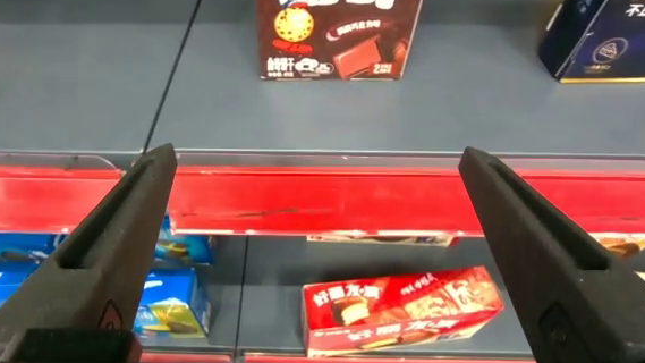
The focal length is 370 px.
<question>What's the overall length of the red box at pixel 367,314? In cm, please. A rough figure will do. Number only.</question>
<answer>24</answer>
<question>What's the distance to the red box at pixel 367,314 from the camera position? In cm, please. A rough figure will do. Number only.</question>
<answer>44</answer>
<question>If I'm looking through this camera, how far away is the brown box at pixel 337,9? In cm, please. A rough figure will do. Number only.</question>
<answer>20</answer>
